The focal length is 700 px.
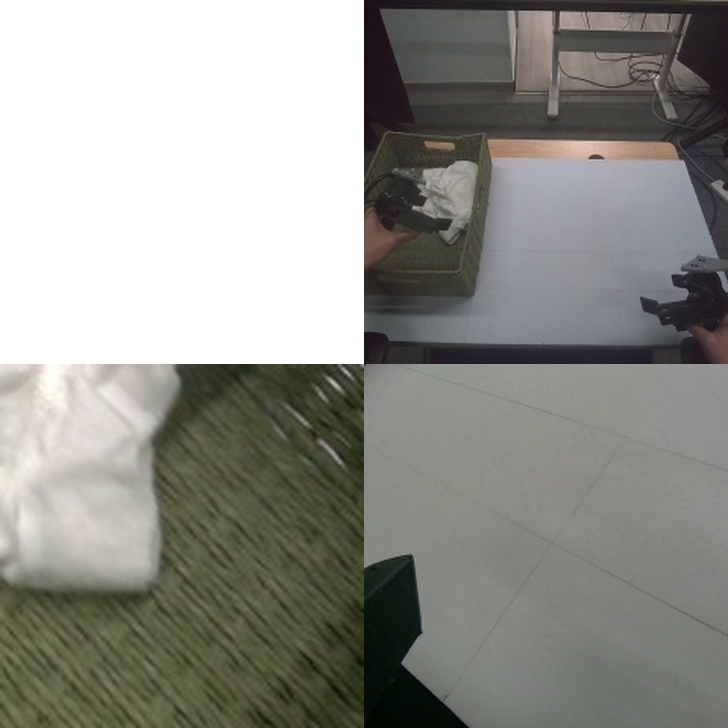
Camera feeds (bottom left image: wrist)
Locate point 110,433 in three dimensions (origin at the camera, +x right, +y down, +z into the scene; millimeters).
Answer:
(-18, -29, 177)

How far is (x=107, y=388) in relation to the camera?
0.18 m

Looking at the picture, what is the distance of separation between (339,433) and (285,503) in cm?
2.8

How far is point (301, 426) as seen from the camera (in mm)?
220

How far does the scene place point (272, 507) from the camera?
0.22 m

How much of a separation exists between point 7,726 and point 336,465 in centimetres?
12.4

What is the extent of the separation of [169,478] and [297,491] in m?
0.04

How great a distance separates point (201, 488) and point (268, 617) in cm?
4.3

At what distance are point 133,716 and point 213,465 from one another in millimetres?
78

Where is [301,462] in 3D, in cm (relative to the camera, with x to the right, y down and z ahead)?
(3.8, -2.7, 22.2)

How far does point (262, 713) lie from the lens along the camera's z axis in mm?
207

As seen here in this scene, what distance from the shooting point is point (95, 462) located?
178mm

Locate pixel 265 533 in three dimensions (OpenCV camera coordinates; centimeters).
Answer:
(2.5, -0.4, 21.6)

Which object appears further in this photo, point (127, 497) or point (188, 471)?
point (188, 471)

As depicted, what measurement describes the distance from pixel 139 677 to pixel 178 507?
0.05m

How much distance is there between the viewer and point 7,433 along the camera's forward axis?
0.599 feet

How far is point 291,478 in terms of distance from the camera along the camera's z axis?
0.22 m

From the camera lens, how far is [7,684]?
0.646 ft

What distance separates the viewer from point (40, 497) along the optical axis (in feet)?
0.59
